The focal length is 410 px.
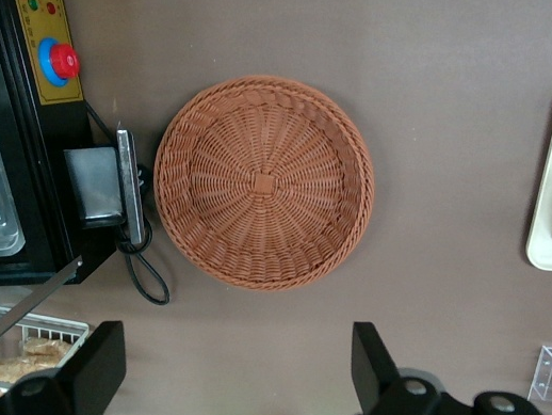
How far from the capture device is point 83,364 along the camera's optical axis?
118 millimetres

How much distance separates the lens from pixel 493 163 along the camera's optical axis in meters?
0.565

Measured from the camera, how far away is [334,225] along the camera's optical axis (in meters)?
0.586

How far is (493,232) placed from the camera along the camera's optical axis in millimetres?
595

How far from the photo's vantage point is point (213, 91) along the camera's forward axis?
50.9cm

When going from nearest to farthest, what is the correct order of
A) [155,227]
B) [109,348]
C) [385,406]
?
[385,406], [109,348], [155,227]

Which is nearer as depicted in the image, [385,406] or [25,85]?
[385,406]

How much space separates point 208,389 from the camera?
0.724 metres

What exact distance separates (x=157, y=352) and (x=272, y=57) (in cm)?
51.6

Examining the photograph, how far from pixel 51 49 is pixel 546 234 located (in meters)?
0.698

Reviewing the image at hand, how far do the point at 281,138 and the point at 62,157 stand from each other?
283mm

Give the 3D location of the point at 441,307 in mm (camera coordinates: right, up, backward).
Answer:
(255, -154, -639)

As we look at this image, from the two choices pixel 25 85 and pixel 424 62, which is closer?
pixel 25 85

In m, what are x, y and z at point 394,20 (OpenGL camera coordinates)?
(0.151, 0.237, -0.519)

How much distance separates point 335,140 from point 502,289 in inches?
13.54

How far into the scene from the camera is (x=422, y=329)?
2.142ft

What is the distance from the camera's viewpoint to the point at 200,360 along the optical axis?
2.315 feet
